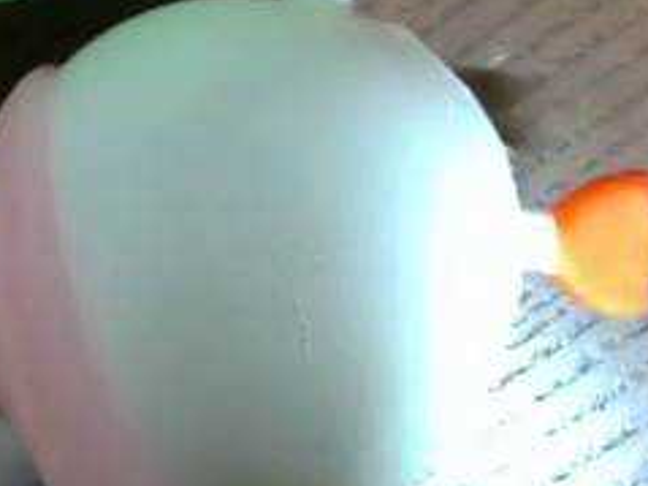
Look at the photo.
> what depth is the white-and-pink toy near (277, 321) at
1: 7 cm
2: 4 cm
1
> Measure pixel (296, 435) to the white-and-pink toy near (277, 321), straight line. A rough figure will do.
1 cm.
> Estimate depth: pixel (448, 308).
1: 7 cm
2: 13 cm
1
> how far is pixel (448, 308) from pixel (201, 259) in real life
A rough figure will do.
2 cm.
> pixel (150, 433) further than 3 cm from cam
1: No
2: Yes
2
> Please tell me the depth of pixel (201, 259) as seen from the camera.
1: 3 cm
2: 7 cm
3: 27 cm
4: 13 cm
2
